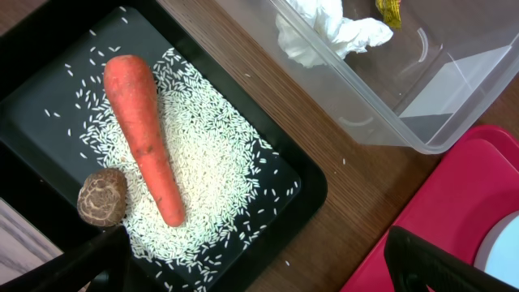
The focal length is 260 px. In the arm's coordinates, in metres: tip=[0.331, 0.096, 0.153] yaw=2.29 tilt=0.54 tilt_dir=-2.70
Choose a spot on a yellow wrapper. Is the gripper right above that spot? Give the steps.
Yellow wrapper: pixel (393, 20)
Going straight down, the gripper lands at: (231, 191)
Offset right in the image ~ 0.155 m
Offset up in the image ~ 0.170 m
Image right, in the arm's axes = (cos(yaw), sin(yaw)) = (cos(2.29), sin(2.29)) = (-0.659, 0.752)
Image up, in the arm's axes = (-sin(yaw), cos(yaw)) = (-0.752, -0.659)
Move = offset right * image right + offset up * image up = 0.155 * (-0.659, 0.752) + 0.170 * (-0.752, -0.659) = (-0.230, 0.005) m
Goal = tip + move = (0.331, 0.096) + (-0.230, 0.005) = (0.101, 0.101) m
Distance to move = sqrt((-0.230)**2 + 0.005**2) = 0.230 m
Lined up (within 0.02 m)? 0.230 >= 0.02, so no
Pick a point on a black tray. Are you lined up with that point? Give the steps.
Black tray: pixel (36, 86)
Going straight down, the gripper lands at: (231, 191)
Offset right in the image ~ -0.172 m
Offset up in the image ~ 0.093 m
Image right, in the arm's axes = (cos(yaw), sin(yaw)) = (cos(2.29), sin(2.29)) = (-0.659, 0.752)
Image up, in the arm's axes = (-sin(yaw), cos(yaw)) = (-0.752, -0.659)
Move = offset right * image right + offset up * image up = -0.172 * (-0.659, 0.752) + 0.093 * (-0.752, -0.659) = (0.043, -0.191) m
Goal = tip + move = (0.331, 0.096) + (0.043, -0.191) = (0.374, -0.095) m
Distance to move = sqrt(0.043**2 + (-0.191)**2) = 0.196 m
Lined up (within 0.02 m)? 0.196 >= 0.02, so no
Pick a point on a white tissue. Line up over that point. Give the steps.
White tissue: pixel (346, 35)
Going straight down, the gripper lands at: (231, 191)
Offset right in the image ~ 0.100 m
Offset up in the image ~ 0.144 m
Image right, in the arm's axes = (cos(yaw), sin(yaw)) = (cos(2.29), sin(2.29)) = (-0.659, 0.752)
Image up, in the arm's axes = (-sin(yaw), cos(yaw)) = (-0.752, -0.659)
Move = offset right * image right + offset up * image up = 0.100 * (-0.659, 0.752) + 0.144 * (-0.752, -0.659) = (-0.174, -0.020) m
Goal = tip + move = (0.331, 0.096) + (-0.174, -0.020) = (0.157, 0.076) m
Distance to move = sqrt((-0.174)**2 + (-0.020)**2) = 0.175 m
Lined up to begin with (within 0.02 m)? 0.175 >= 0.02, so no
